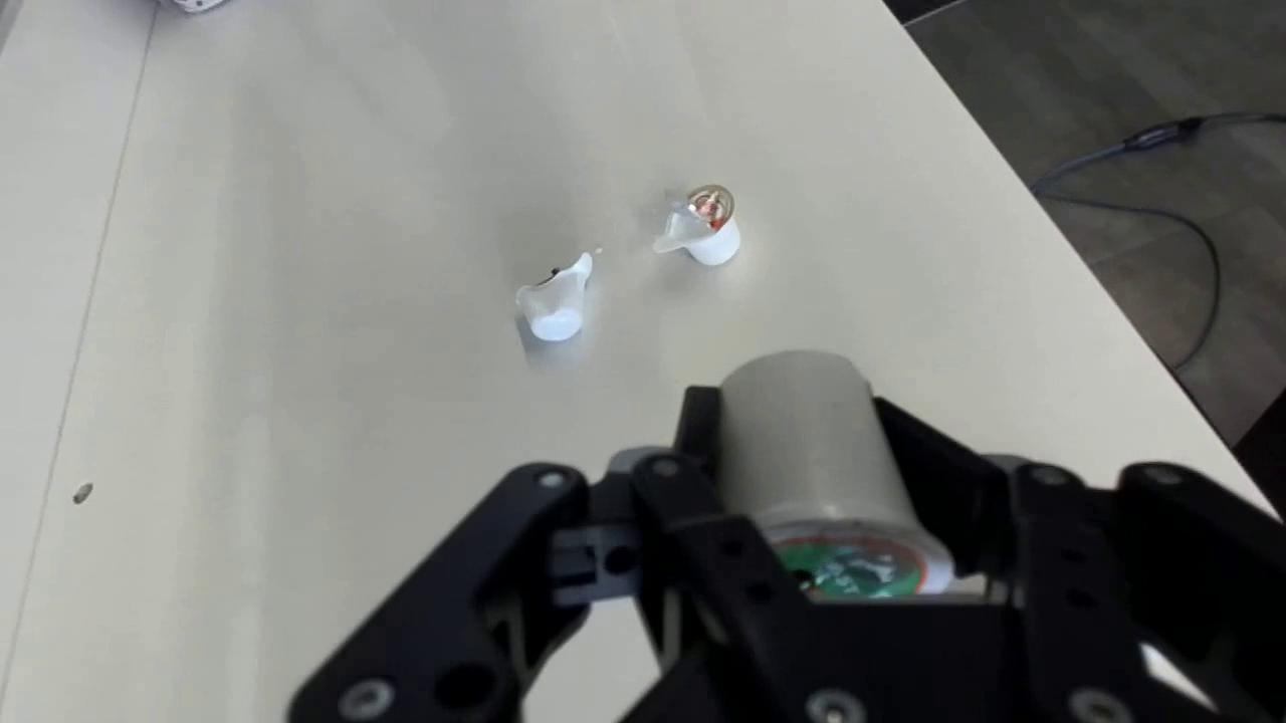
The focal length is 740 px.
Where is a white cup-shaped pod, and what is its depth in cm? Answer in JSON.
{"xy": [551, 302], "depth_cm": 38.2}
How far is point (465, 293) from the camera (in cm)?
43.5
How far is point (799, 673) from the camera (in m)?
0.073
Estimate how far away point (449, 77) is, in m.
0.551
